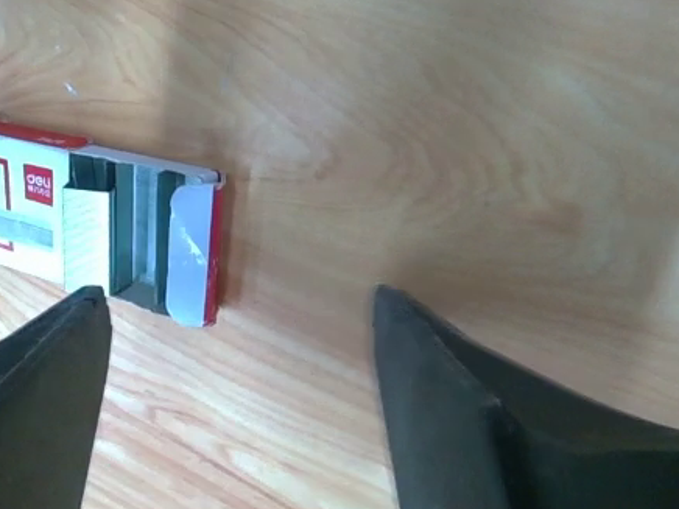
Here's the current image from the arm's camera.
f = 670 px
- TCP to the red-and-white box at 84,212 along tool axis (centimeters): 2.8
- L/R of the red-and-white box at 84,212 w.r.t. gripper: left
